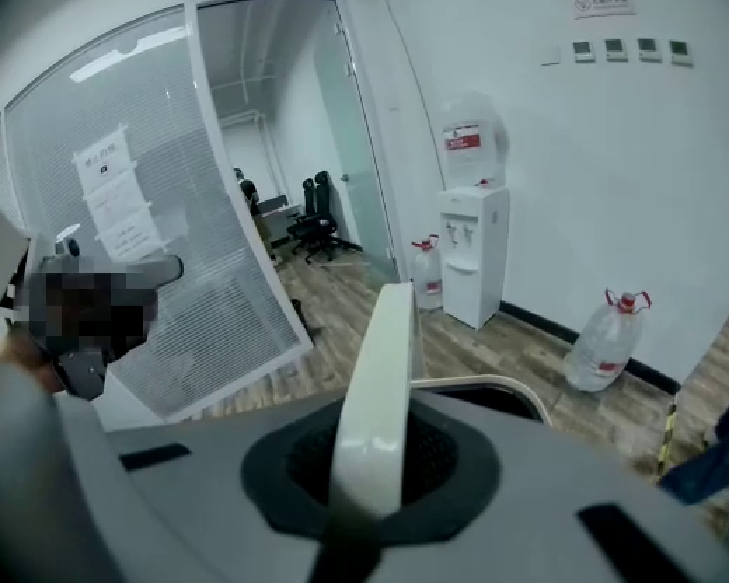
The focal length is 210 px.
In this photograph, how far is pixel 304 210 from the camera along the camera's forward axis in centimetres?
360.5

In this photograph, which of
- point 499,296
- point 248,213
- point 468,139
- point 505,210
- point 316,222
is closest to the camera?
point 468,139

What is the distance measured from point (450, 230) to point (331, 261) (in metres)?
2.099

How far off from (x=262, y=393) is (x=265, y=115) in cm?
483.8

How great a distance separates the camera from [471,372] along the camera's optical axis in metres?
1.012

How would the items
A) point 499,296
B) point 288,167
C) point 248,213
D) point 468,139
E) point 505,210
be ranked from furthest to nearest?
1. point 288,167
2. point 499,296
3. point 248,213
4. point 505,210
5. point 468,139

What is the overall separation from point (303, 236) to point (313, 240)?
20.9 centimetres

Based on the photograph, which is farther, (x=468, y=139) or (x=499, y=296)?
(x=499, y=296)

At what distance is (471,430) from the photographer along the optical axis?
0.063 m

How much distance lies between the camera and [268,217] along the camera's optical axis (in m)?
3.707

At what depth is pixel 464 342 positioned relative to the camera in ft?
3.876

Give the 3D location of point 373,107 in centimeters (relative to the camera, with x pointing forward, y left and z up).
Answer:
(107.5, -3.0, 116.5)

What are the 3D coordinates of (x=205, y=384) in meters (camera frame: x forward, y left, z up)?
(1.229, 1.101, -0.638)

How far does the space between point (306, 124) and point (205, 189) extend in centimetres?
222.8

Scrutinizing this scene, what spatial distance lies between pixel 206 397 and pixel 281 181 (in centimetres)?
428.3

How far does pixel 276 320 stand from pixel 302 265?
1.872 metres

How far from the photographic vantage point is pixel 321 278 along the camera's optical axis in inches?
100.07

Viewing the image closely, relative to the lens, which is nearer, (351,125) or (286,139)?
(351,125)

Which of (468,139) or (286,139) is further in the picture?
(286,139)

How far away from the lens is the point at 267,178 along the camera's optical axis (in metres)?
3.979

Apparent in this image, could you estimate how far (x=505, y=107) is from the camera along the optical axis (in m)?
0.648

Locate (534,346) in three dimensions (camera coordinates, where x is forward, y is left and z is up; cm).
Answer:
(97.8, -97.5, -33.3)

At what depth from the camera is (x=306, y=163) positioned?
2.908 m
